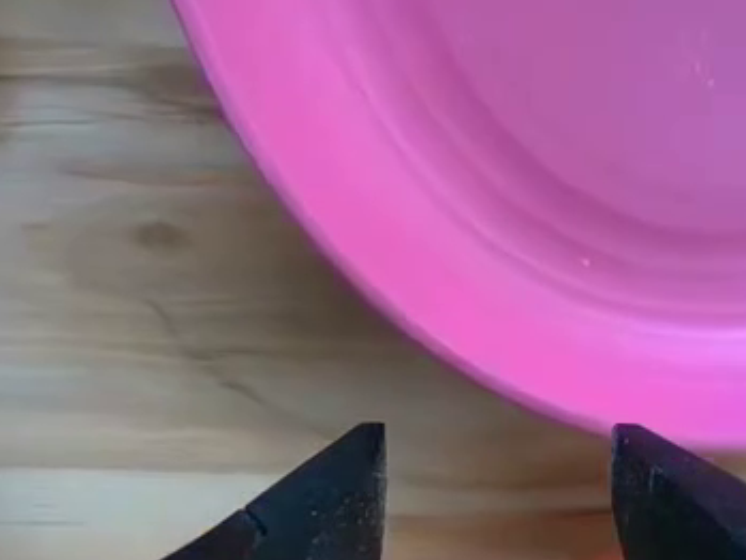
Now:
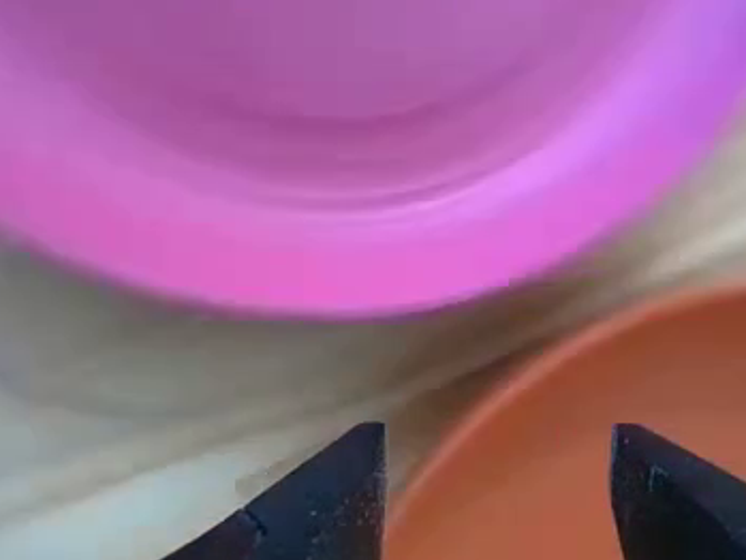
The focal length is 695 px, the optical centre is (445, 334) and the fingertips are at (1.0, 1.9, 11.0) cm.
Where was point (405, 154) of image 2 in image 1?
[644, 268]
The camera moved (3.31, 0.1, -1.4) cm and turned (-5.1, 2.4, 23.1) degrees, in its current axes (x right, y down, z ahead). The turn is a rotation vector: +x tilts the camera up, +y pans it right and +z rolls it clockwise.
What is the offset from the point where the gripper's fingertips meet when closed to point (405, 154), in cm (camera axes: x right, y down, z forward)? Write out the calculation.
Same point in image 1: (644, 268)
Lens distortion: small
Corrected for the turn = (644, 268) rotated by (5.1, -2.4, -23.1) degrees = (562, 140)
Disparity in x = 562 - 405 = 157 px
Pixels from centre = 562 - 445 = 117 px
Depth = (focal length * move right - pixels from centre * move ahead) / disparity = (695 * 3.31 - 117 * (-1.4)) / 157 = (2300.45 - (-163.8)) / 157 = 2464.25 / 157 = 15.7 cm
Right of the camera = (x - centre x) * depth / focal length = (405 - 445) * 15.7 / 695 = -0.9 cm
Down from the camera = (y - centre y) * depth / focal length = (154 - 334) * 15.7 / 695 = -4.1 cm
Offset = (right, down, depth) - fingertips = (-0.9, -4.1, 15.7) - (1.0, 1.9, 11.0) = (-1.9, -6.0, 4.7) cm
Between the fingers? no
